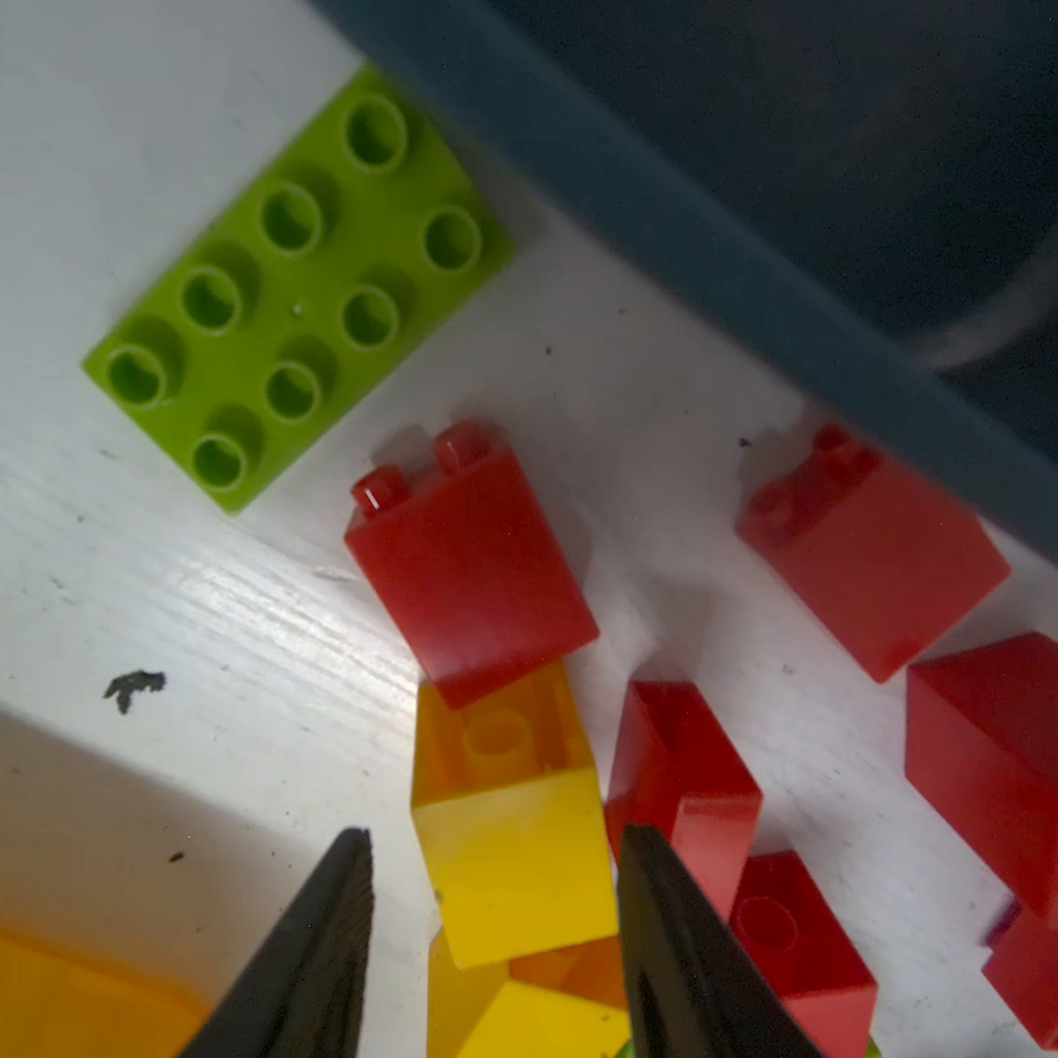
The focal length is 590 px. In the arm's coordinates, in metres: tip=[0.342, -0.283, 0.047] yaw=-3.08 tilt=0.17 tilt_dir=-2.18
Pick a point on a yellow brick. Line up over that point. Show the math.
Yellow brick: pixel (508, 817)
Spot straight below the gripper: (500, 834)
Gap right in the image: about 0.001 m
Gap up in the image: about 0.003 m
Image right, in the arm's axes = (cos(yaw), sin(yaw)) = (cos(-3.08), sin(-3.08)) = (-0.998, -0.062)
Image up, in the arm's axes = (-sin(yaw), cos(yaw)) = (0.062, -0.998)
Move = gap right * image right + gap up * image up = 0.001 * (-0.998, -0.062) + 0.003 * (0.062, -0.998) = (-0.001, -0.003) m
Target = tip + move = (0.342, -0.283) + (-0.001, -0.003) = (0.341, -0.286) m
Length of the move = sqrt((-0.001)^2 + (-0.003)^2) = 0.003 m
Lined up already (within 0.02 m)? 0.003 < 0.02, so yes
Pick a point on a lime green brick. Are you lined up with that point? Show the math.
Lime green brick: pixel (361, 236)
Spot straight below the gripper: (500, 834)
Gap right in the image: about -0.018 m
Gap up in the image: about 0.088 m
Image right, in the arm's axes = (cos(yaw), sin(yaw)) = (cos(-3.08), sin(-3.08)) = (-0.998, -0.062)
Image up, in the arm's axes = (-sin(yaw), cos(yaw)) = (0.062, -0.998)
Move = gap right * image right + gap up * image up = -0.018 * (-0.998, -0.062) + 0.088 * (0.062, -0.998) = (0.023, -0.087) m
Target = tip + move = (0.342, -0.283) + (0.023, -0.087) = (0.365, -0.370) m
Length of the move = sqrt(0.023^2 + (-0.087)^2) = 0.090 m
Lined up (within 0.02 m)? 0.090 >= 0.02, so no
